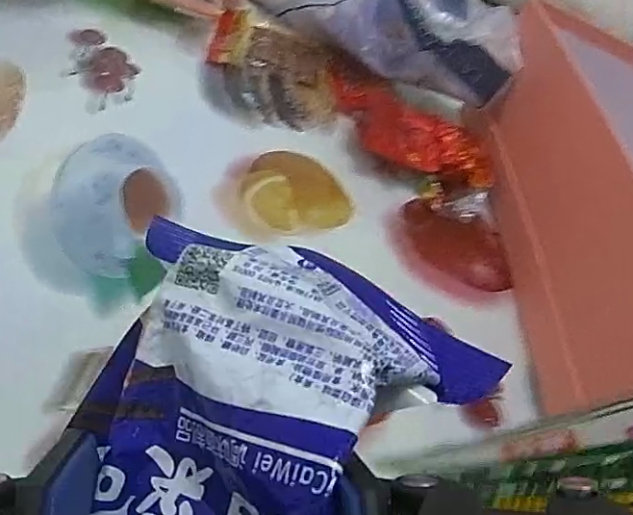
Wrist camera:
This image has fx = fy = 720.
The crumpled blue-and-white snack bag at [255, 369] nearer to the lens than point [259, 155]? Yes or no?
Yes.
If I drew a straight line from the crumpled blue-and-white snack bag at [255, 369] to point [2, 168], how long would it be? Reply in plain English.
About 26.7 centimeters.
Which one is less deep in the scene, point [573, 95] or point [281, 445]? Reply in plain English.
Point [281, 445] is closer to the camera.
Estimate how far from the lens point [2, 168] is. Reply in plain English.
Maybe 34.7 centimeters.
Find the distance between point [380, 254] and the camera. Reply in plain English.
Looks like 41.8 centimeters.
